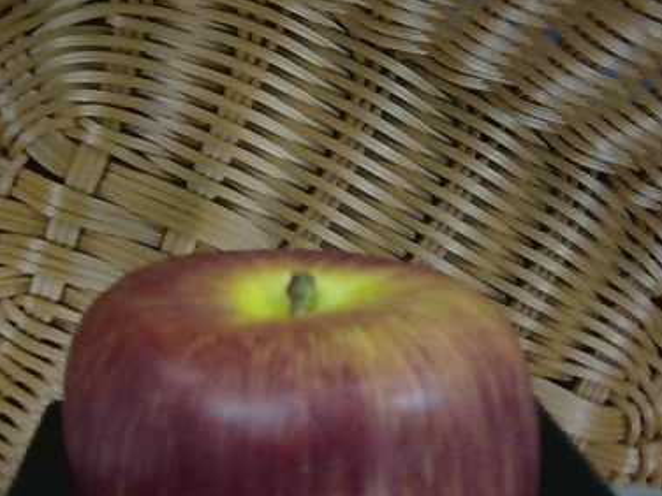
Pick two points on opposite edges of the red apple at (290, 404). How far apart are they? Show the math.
Real size ≈ 7.6 cm
Edge pixels: (64, 404), (534, 404)
Size in pixels = 534 - 64 = 470 px
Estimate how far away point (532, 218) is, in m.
0.24
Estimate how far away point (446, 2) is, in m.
0.21
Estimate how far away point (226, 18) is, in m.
0.22
